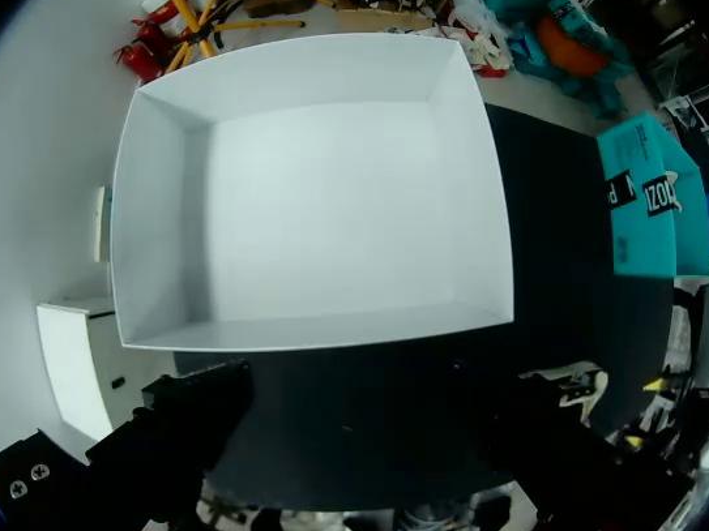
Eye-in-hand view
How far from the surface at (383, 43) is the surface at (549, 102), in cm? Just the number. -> 161.8
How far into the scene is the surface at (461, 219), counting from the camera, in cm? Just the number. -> 30.2
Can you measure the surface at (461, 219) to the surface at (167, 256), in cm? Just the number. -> 36.9
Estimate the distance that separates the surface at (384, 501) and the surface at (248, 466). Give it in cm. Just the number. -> 23.9
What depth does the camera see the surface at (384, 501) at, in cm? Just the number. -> 34.3
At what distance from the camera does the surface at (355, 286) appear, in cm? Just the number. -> 34.2
